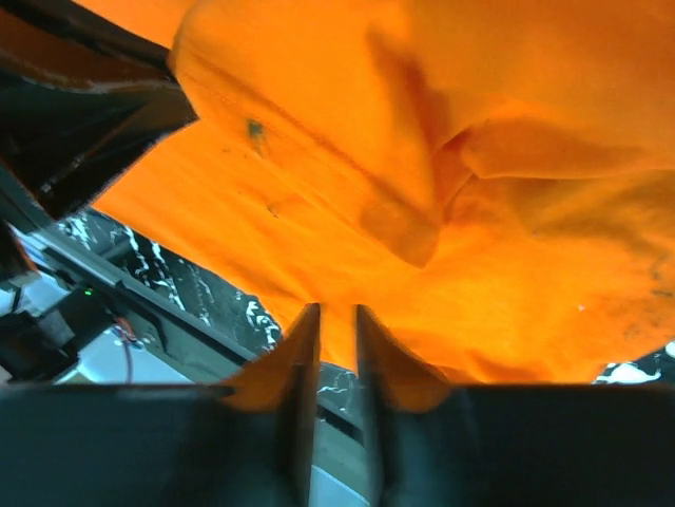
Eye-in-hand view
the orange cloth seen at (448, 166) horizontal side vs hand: right
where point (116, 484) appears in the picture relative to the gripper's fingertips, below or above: below
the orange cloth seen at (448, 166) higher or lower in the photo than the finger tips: higher
